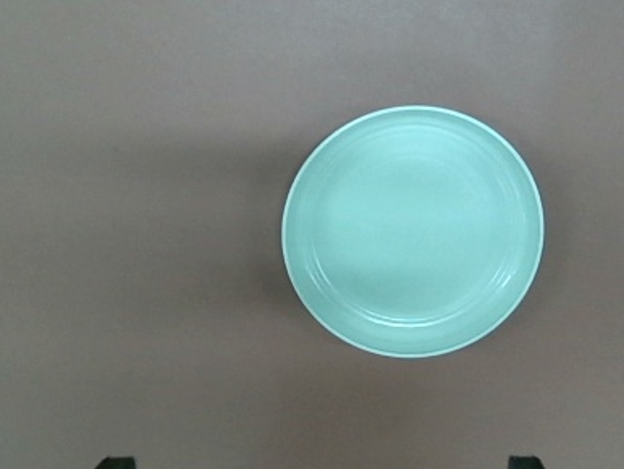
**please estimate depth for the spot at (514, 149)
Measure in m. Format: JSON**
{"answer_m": 0.473}

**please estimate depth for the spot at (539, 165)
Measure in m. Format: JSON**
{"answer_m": 0.474}

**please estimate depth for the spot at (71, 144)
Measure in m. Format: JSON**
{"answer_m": 0.493}

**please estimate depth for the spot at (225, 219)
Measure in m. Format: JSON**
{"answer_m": 0.501}

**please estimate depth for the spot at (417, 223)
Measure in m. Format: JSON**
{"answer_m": 0.489}

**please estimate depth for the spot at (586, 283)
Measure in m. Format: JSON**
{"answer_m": 0.497}

